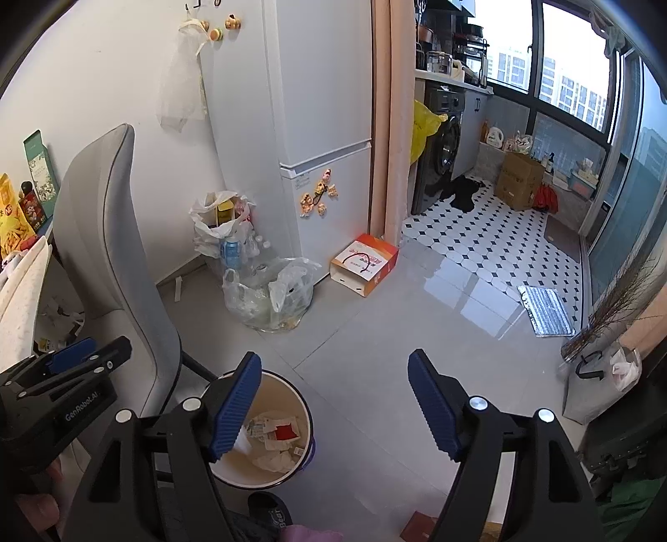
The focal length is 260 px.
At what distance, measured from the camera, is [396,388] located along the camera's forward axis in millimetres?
845

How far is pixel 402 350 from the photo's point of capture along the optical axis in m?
0.948

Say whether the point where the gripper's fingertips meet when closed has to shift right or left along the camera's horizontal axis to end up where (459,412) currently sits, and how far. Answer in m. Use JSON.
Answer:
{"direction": "right", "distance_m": 0.041}

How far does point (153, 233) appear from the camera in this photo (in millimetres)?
992

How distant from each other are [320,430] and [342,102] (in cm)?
110.6

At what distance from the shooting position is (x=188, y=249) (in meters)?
1.180

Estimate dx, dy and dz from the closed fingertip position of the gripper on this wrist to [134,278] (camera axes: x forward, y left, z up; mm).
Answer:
(213, 340, 49)

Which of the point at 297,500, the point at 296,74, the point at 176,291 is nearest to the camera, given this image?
the point at 296,74

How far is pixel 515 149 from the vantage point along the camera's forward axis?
1638mm

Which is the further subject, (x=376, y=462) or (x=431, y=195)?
(x=431, y=195)

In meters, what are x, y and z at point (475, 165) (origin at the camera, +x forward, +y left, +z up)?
(2.056, -1.417, 1.202)

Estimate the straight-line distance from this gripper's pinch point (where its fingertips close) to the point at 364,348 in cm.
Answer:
86.3

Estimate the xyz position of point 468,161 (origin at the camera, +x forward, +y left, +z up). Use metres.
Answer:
(1.880, -1.222, 1.125)

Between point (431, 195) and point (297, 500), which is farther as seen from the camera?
point (431, 195)

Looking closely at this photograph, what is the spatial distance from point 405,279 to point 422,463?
2.695ft

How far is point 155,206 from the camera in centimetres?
92.6

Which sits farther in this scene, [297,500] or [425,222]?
[425,222]

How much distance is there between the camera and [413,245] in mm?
1368

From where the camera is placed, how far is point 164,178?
886 mm

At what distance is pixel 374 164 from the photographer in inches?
39.56

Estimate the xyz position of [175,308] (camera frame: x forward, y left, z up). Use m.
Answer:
(1.095, 0.781, -0.109)

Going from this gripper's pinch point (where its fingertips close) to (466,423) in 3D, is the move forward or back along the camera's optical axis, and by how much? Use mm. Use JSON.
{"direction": "back", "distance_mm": 63}

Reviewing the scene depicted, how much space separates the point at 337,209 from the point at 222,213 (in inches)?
19.61

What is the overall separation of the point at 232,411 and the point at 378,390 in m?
0.856

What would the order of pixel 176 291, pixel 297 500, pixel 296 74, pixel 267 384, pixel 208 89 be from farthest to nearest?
1. pixel 176 291
2. pixel 208 89
3. pixel 297 500
4. pixel 296 74
5. pixel 267 384

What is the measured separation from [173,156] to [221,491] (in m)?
1.316

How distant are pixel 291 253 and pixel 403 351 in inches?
23.24
